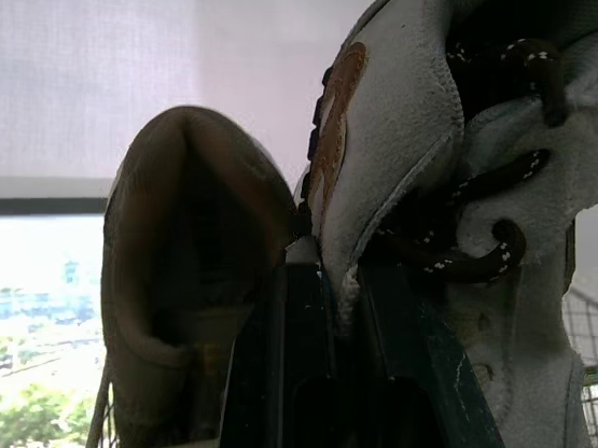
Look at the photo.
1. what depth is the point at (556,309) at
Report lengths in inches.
Estimated at 3.3 inches.
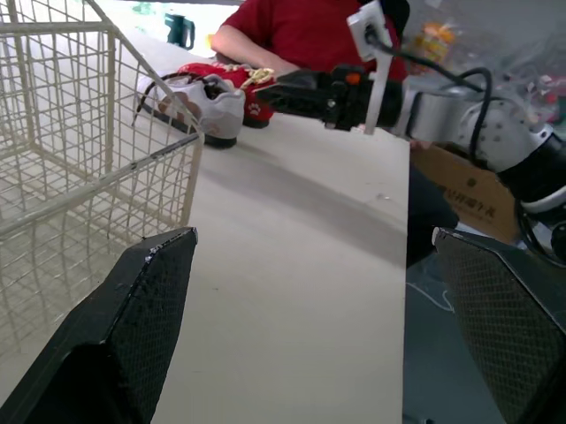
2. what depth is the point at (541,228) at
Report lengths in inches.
Estimated at 13.7 inches.
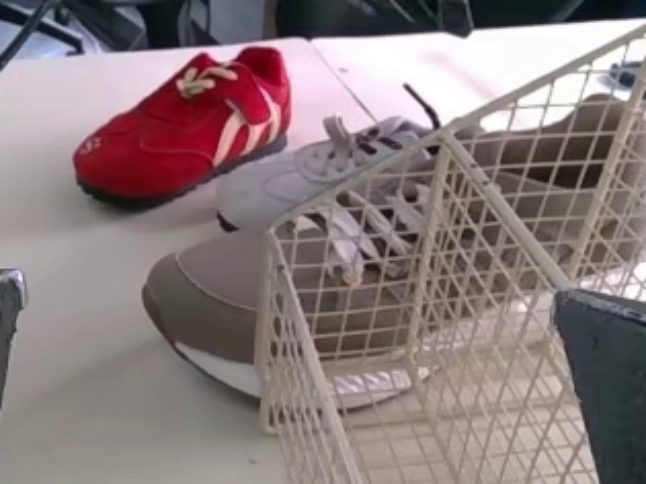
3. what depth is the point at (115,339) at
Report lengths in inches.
Estimated at 15.3 inches.
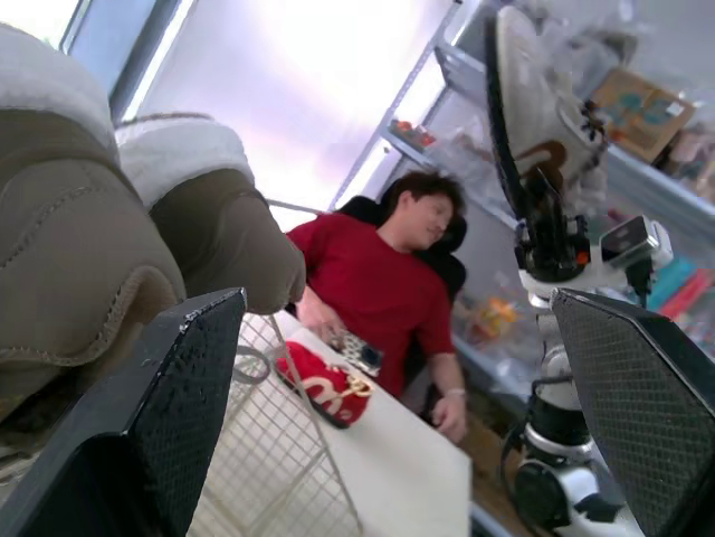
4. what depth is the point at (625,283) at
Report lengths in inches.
Estimated at 12.8 inches.
